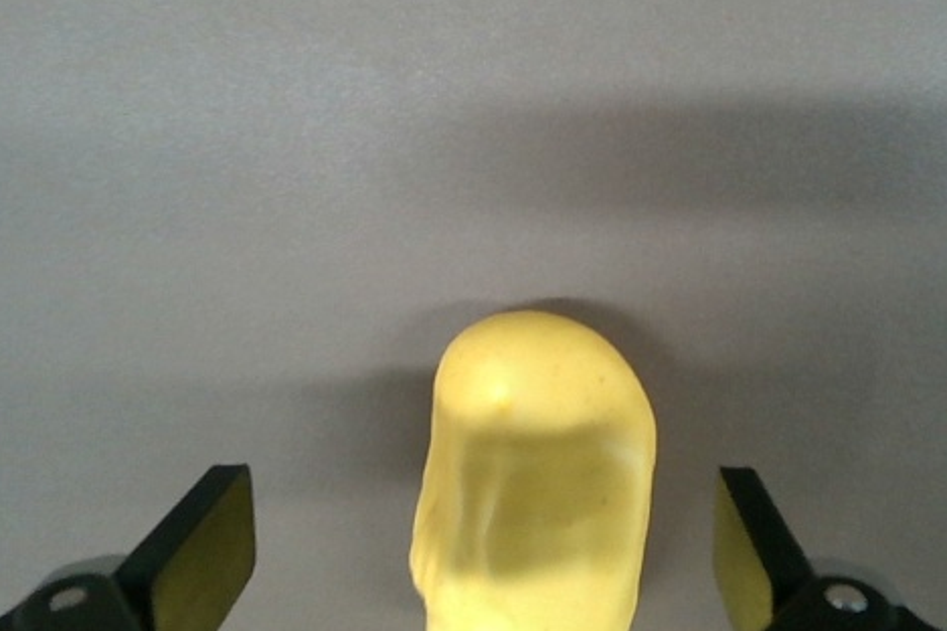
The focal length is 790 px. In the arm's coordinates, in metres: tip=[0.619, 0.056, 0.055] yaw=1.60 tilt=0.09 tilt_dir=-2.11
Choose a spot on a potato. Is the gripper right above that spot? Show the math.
Potato: pixel (533, 498)
Spot straight below the gripper: (486, 514)
Error right in the picture ≈ 0.010 m
Error up in the picture ≈ 0.004 m
Picture right, in the arm's axes = (cos(yaw), sin(yaw)) = (cos(1.60), sin(1.60)) = (-0.029, 1.000)
Picture up, in the arm's axes = (-sin(yaw), cos(yaw)) = (-1.000, -0.029)
Move = error right * picture right + error up * picture up = 0.010 * (-0.029, 1.000) + 0.004 * (-1.000, -0.029) = (-0.004, 0.010) m
New position = tip + move = (0.619, 0.056) + (-0.004, 0.010) = (0.615, 0.066) m
Distance to move = sqrt((-0.004)^2 + 0.010^2) = 0.011 m
Lined up (within 0.02 m)? 0.011 < 0.02, so yes
